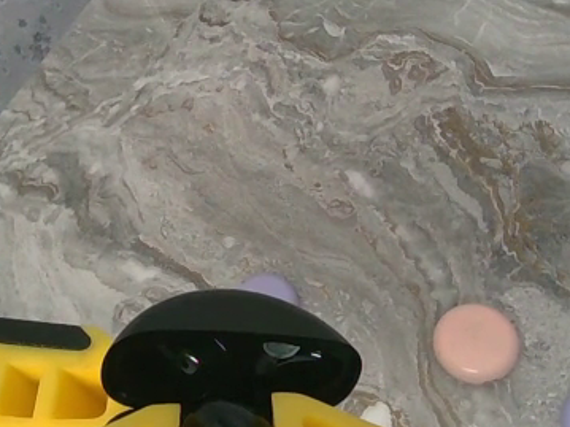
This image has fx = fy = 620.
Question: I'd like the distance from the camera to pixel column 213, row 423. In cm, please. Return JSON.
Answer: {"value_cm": 8.3}

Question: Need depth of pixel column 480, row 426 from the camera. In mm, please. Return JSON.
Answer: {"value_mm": 387}

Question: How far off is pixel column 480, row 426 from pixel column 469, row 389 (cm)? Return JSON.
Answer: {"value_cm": 2.2}

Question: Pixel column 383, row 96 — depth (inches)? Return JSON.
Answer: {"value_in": 21.1}

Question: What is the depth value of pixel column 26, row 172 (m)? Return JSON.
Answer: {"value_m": 0.619}

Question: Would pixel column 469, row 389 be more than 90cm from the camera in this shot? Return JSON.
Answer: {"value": false}

